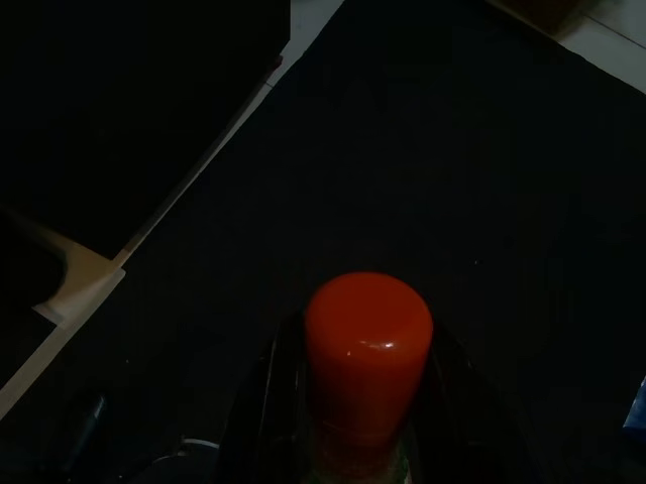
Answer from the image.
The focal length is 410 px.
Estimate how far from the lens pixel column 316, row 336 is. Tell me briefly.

Roughly 76 millimeters.

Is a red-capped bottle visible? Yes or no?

Yes

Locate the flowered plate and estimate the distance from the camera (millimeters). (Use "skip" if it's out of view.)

skip

